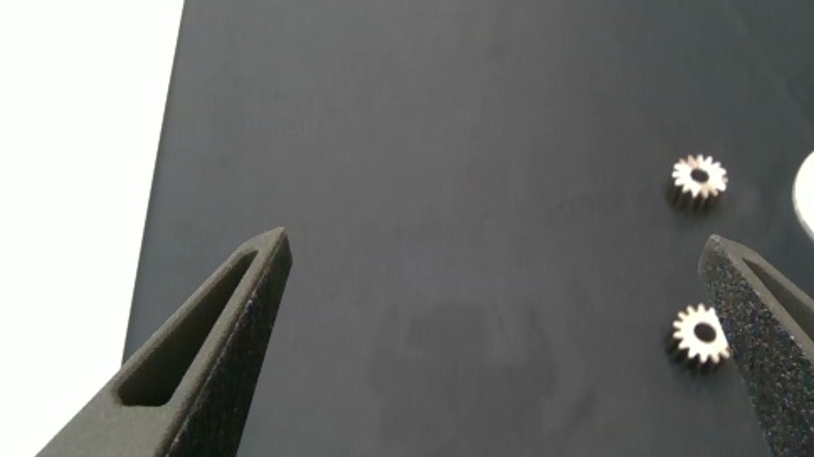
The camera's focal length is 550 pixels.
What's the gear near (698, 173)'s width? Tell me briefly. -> 43 millimeters wide.
